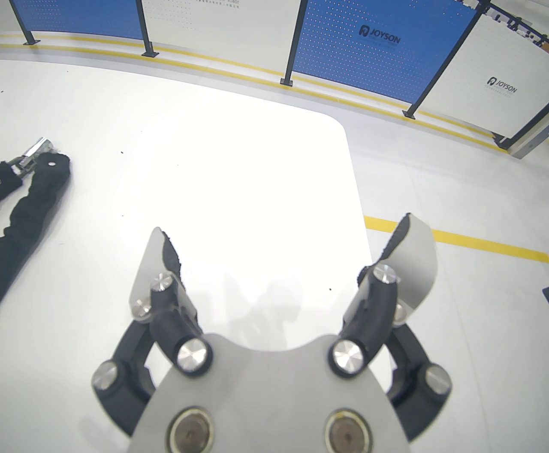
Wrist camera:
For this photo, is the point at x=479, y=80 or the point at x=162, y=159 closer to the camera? The point at x=162, y=159.
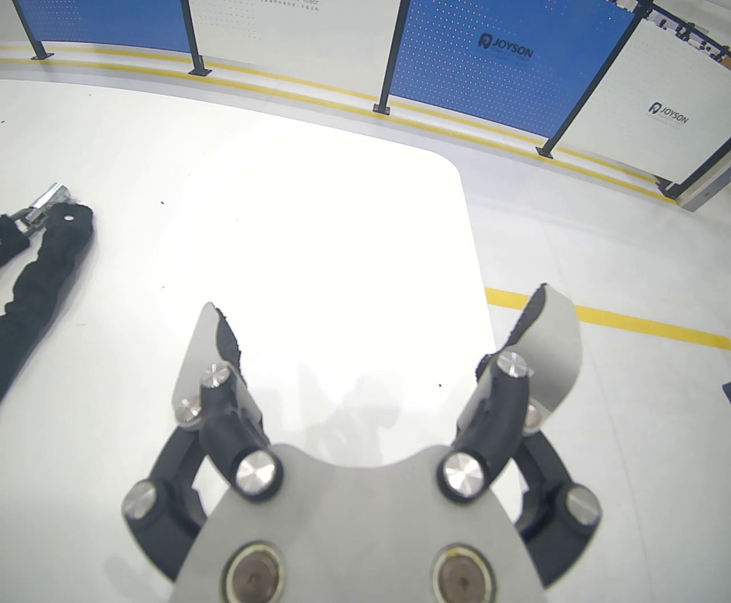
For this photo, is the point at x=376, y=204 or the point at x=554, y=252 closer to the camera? The point at x=376, y=204.
